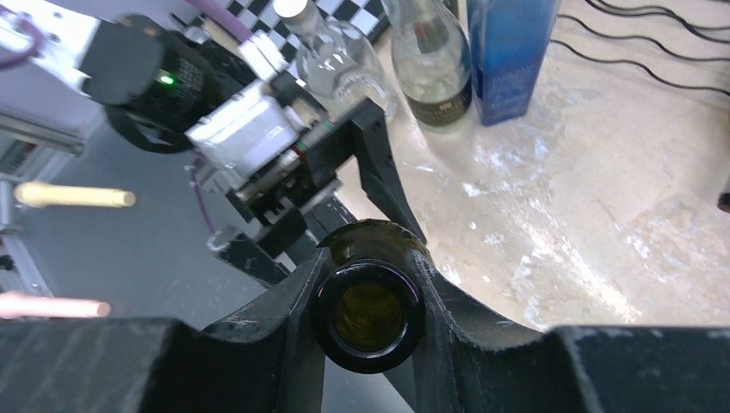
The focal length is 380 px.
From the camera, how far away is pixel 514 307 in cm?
46.6

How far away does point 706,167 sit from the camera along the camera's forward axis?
0.43m

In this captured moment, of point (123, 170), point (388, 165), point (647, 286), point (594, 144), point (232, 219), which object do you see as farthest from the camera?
point (123, 170)

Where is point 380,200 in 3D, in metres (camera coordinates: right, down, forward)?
(0.007, -0.009, 0.303)

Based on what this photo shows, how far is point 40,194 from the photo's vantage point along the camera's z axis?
0.65 metres

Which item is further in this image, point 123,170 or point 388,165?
point 123,170

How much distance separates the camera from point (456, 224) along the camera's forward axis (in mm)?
499

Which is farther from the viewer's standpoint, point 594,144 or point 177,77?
point 594,144

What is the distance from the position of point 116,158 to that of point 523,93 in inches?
27.05

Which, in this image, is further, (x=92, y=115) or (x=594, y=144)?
(x=92, y=115)

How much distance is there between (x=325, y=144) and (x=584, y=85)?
0.40 m

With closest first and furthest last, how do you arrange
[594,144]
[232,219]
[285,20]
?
[285,20], [594,144], [232,219]

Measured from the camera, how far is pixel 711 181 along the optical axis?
1.391 feet

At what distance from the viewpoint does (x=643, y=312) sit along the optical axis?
0.43 m

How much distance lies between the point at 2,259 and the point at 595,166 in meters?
1.05

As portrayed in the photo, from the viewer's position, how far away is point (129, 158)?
66.6 cm

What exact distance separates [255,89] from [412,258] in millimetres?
113

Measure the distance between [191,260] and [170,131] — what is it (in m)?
0.42

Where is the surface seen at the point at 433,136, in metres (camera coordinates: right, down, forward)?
(0.086, -0.105, 0.523)

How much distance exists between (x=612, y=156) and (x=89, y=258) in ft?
2.76

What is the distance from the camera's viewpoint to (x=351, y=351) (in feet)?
0.34

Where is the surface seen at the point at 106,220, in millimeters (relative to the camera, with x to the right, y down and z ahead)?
(-476, 16, 662)

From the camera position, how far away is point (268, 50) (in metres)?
0.19
